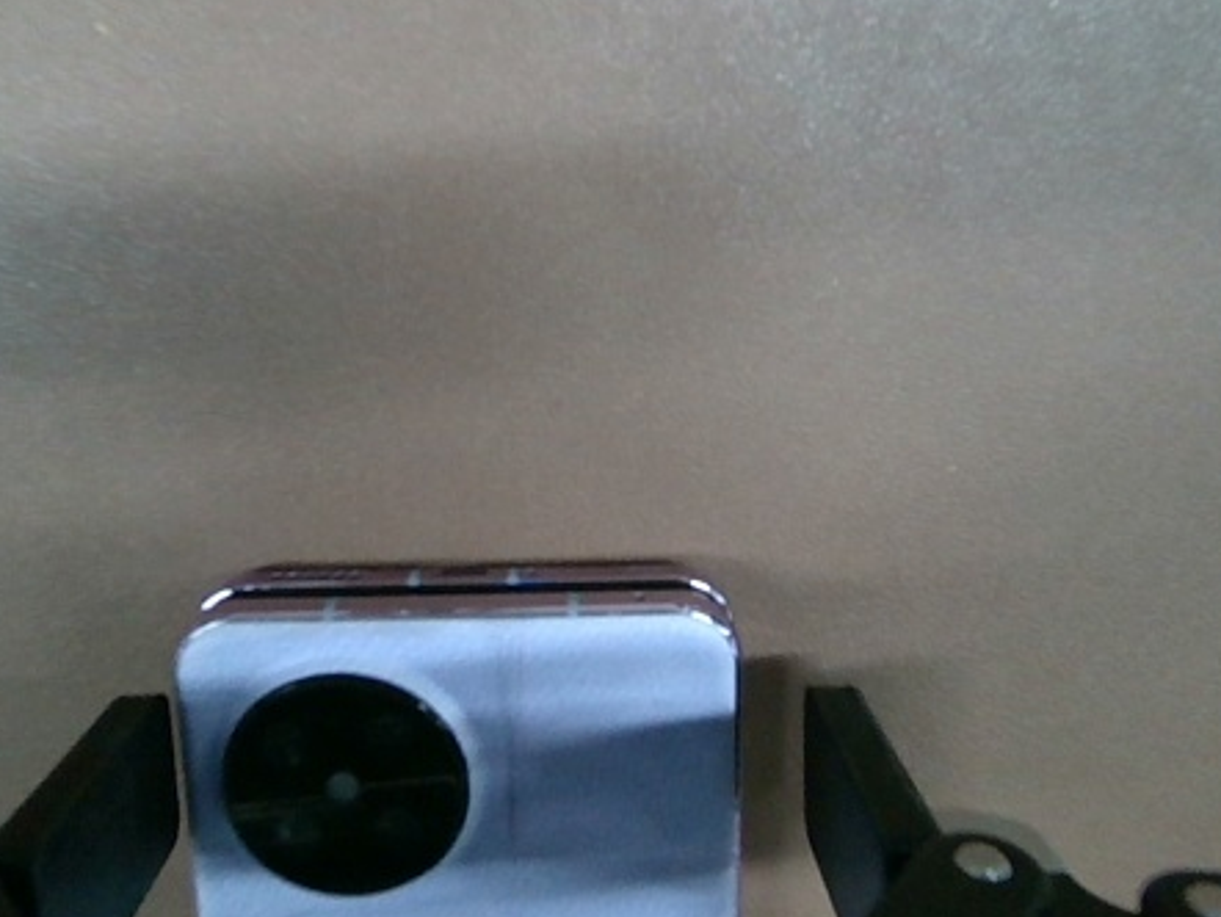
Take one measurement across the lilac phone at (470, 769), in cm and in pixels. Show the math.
Actual size ~ 7.1 cm
Opposite edges: (186, 769), (736, 769)
Size in pixels = 736 - 186 = 550 px
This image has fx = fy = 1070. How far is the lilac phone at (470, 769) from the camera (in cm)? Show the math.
Distance from the camera = focal length * actual size / size in pixels = 1070 * 7.1 / 550 = 13.8 cm
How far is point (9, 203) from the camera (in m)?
0.143
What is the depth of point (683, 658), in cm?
13.6
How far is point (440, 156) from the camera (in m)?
0.141
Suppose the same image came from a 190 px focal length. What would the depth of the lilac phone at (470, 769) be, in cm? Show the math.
Distance from the camera = focal length * actual size / size in pixels = 190 * 7.1 / 550 = 2.5 cm
